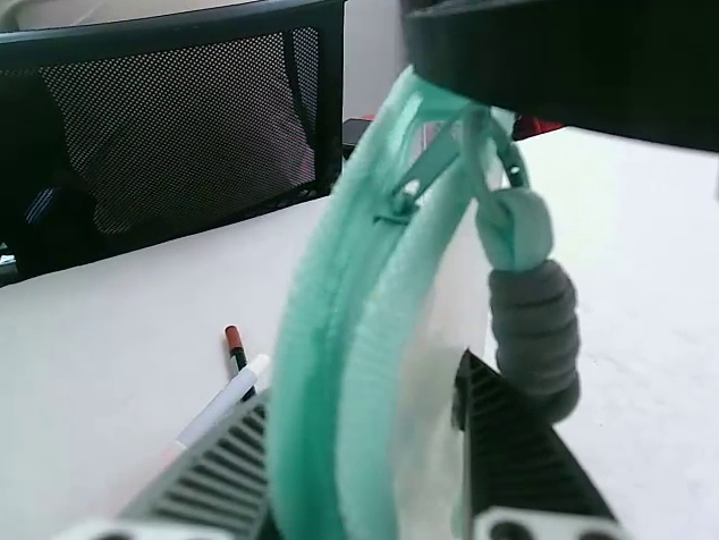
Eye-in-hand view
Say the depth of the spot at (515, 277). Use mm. 138 millimeters, roughly.
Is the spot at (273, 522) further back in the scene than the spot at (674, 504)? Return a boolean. False
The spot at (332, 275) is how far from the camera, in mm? I'd estimate 119 millimeters.
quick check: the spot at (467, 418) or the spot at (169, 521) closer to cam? That would be the spot at (169, 521).
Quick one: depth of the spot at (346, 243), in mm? 122 millimeters or so.
